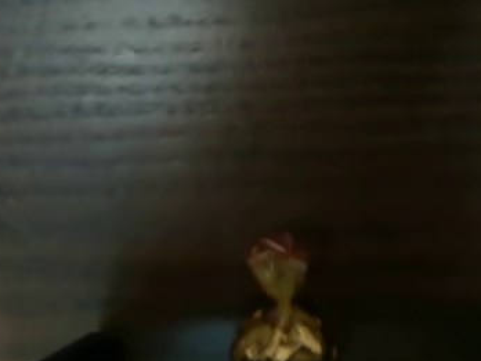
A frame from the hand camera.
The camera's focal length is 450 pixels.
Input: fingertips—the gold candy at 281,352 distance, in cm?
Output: 1.8
